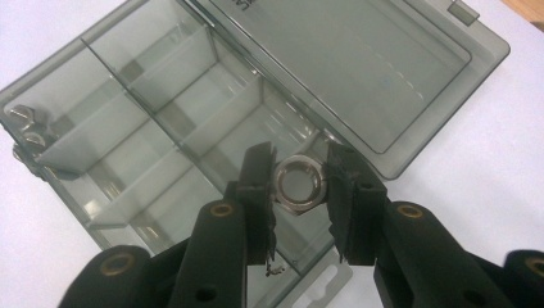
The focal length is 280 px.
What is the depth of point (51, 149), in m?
0.154
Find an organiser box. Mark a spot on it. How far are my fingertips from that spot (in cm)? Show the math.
Where the fingertips would meet: at (293, 170), depth ≈ 11.2 cm
Organiser box: at (159, 90), depth ≈ 18.7 cm
Ahead = object depth - fingertip depth = 18.7 - 11.2 = 7.5 cm
Right of the fingertips ≈ -8.4 cm
Down from the fingertips ≈ -4.9 cm
Total distance = √(ahead² + right² + down²) = √(7.5² + (-8.4)² + (-4.9)²) = 12.3 cm
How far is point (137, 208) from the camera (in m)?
0.178
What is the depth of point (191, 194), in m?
0.191
